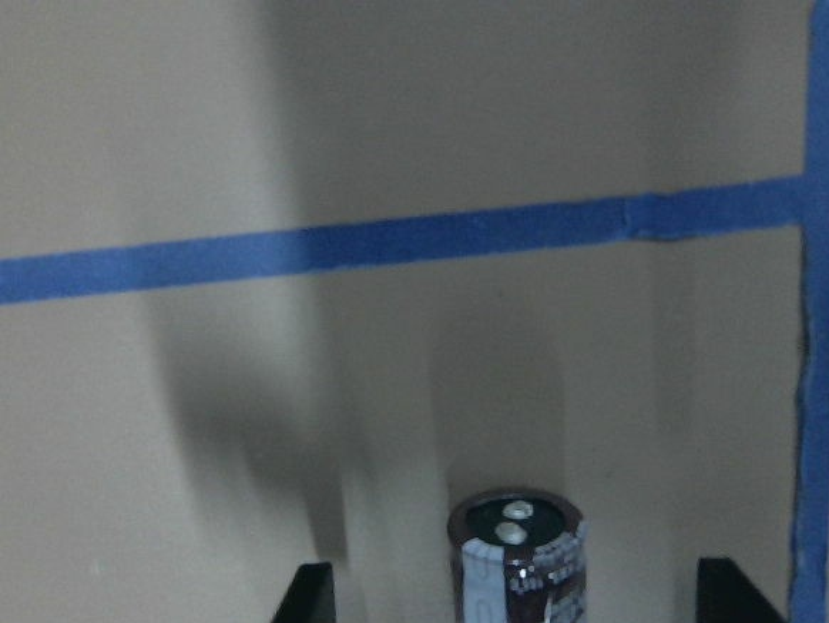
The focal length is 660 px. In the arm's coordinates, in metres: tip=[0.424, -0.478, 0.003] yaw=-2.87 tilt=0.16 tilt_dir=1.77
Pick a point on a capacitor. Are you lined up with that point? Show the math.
Capacitor: at (517, 538)
Going straight down, the gripper lands at: (510, 581)
Error right in the picture ~ 0.001 m
Error up in the picture ~ 0.023 m
Picture right, in the arm's axes = (cos(yaw), sin(yaw)) = (cos(-2.87), sin(-2.87)) = (-0.963, -0.268)
Picture up, in the arm's axes = (-sin(yaw), cos(yaw)) = (0.268, -0.963)
Move = error right * picture right + error up * picture up = 0.001 * (-0.963, -0.268) + 0.023 * (0.268, -0.963) = (0.005, -0.022) m
Goal = tip + move = (0.424, -0.478) + (0.005, -0.022) = (0.429, -0.500) m
Length of the move = sqrt(0.005**2 + (-0.022)**2) = 0.023 m
Lined up (within 0.02 m)? 0.023 >= 0.02, so no
